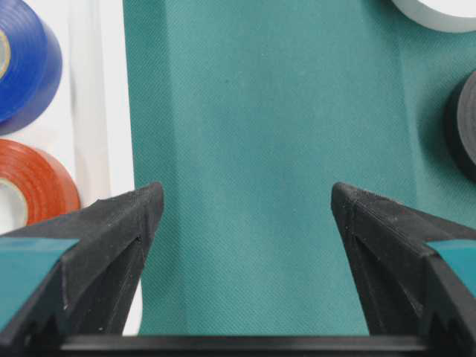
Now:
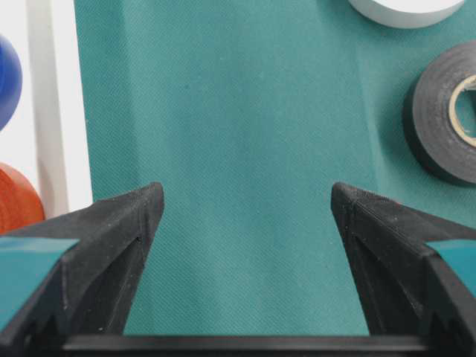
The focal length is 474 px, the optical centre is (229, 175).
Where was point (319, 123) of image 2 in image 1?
[359, 124]
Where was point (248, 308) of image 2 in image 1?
[280, 306]
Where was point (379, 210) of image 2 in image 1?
on the gripper
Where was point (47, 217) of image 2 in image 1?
[83, 205]
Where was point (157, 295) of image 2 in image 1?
[188, 289]
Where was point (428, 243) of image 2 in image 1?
on the gripper
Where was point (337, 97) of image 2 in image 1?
[378, 99]
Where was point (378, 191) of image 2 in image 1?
[416, 195]
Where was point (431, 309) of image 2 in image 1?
on the gripper
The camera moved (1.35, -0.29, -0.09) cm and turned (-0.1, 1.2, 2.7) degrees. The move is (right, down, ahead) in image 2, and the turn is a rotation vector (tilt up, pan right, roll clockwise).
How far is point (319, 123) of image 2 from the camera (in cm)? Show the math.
In image 1: (359, 124)
Lens distortion: small
With the camera's turn undone = (359, 124) rotated by (0.1, -1.2, -2.7) degrees = (346, 118)
Parallax in x = 346 − 319 = 27 px
Pixels from centre = 346 − 229 = 117 px
Depth = (focal length × move right − pixels from centre × move ahead) / parallax = (474 × 1.35 − 117 × (-0.09)) / 27 = (639.9 − (-10.53)) / 27 = 650.43 / 27 = 24.1 cm
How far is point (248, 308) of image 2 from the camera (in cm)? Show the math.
In image 1: (280, 306)
Lens distortion: small
With the camera's turn undone = (280, 306) rotated by (0.1, -1.2, -2.7) degrees = (276, 303)
Parallax in x = 276 − 248 = 28 px
Pixels from centre = 276 − 229 = 47 px
Depth = (focal length × move right − pixels from centre × move ahead) / parallax = (474 × 1.35 − 47 × (-0.09)) / 28 = (639.9 − (-4.23)) / 28 = 644.13 / 28 = 23.0 cm
